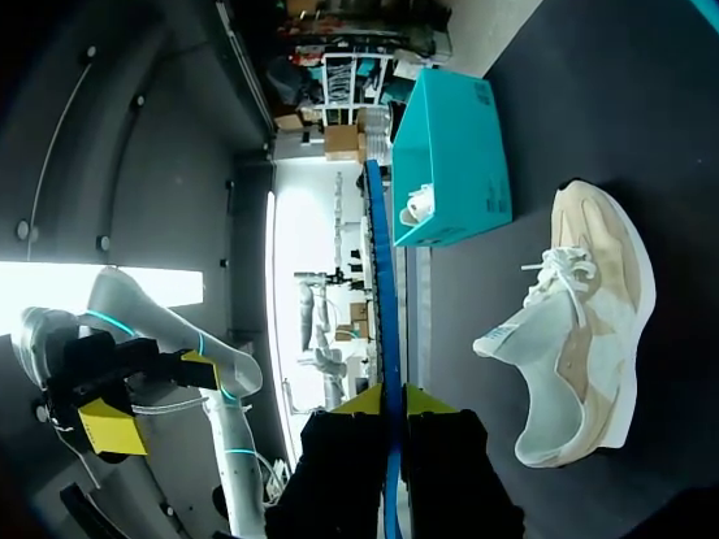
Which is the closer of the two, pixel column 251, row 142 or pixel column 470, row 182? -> pixel column 470, row 182
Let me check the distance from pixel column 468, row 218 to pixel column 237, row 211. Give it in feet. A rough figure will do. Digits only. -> 17
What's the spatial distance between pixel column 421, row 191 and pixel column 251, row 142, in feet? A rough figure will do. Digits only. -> 17
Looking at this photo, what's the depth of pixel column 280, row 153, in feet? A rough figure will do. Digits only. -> 16
